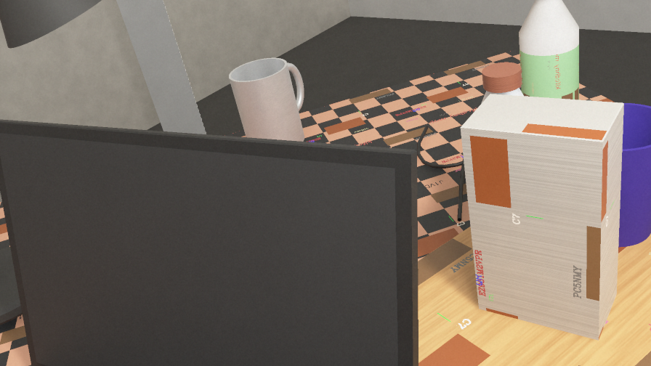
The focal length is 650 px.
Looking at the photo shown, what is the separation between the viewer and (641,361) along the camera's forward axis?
18.11 inches

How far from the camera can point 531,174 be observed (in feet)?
1.440

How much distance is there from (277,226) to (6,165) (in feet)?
0.831

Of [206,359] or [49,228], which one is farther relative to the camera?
[49,228]

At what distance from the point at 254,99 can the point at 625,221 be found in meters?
0.448

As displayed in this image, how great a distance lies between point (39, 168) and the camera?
0.488 meters

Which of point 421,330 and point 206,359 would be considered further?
point 421,330

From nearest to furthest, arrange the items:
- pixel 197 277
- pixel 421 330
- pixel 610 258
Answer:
pixel 197 277, pixel 610 258, pixel 421 330

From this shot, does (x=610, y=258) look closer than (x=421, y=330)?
Yes

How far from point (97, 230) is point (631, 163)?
41.0 cm

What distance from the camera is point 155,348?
47.1 centimetres

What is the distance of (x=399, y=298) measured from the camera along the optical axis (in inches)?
14.04

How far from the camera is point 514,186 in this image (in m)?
0.452

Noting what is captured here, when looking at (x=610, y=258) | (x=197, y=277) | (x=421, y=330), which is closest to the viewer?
(x=197, y=277)

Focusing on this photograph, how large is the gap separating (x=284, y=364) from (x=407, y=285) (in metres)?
0.109

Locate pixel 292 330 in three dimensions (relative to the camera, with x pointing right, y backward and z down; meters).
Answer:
(-0.020, -0.401, 0.091)

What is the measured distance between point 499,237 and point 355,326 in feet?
0.526

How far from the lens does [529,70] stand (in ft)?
2.354

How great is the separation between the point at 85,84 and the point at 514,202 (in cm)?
260.9

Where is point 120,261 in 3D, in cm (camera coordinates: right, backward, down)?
(-14.7, -46.7, 5.6)

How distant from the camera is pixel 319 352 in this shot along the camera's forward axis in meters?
0.395

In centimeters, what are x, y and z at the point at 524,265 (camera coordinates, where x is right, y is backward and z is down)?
(14.8, -48.3, 6.1)

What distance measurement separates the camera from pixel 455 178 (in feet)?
2.341
